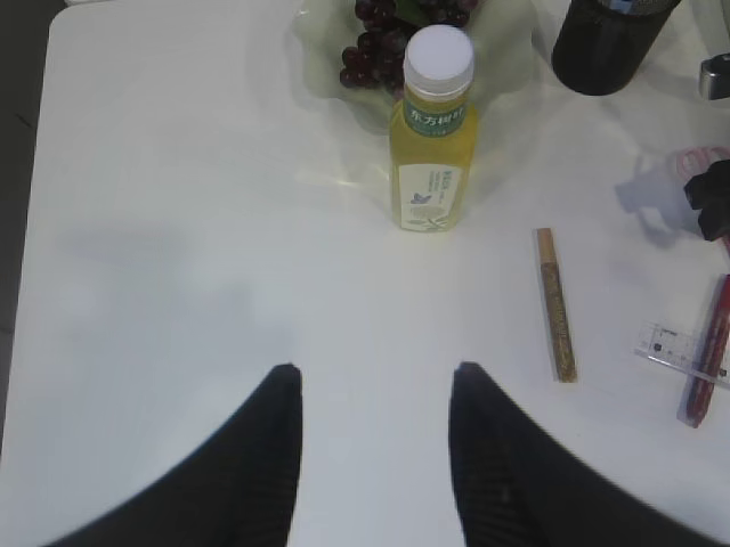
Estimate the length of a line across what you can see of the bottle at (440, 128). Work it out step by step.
True span ~ 5.8 cm
Edges: (390, 128), (477, 128)
Span in the image = 477 - 390 = 87 px
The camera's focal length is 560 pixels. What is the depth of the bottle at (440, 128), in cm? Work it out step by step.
Depth = focal length * true span / span in the image = 560 * 5.8 / 87 = 37.3 cm
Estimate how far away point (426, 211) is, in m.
0.450
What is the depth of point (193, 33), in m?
0.589
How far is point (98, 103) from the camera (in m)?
0.566
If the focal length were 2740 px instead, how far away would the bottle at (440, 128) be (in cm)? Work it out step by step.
Depth = focal length * true span / span in the image = 2740 * 5.8 / 87 = 182.7 cm
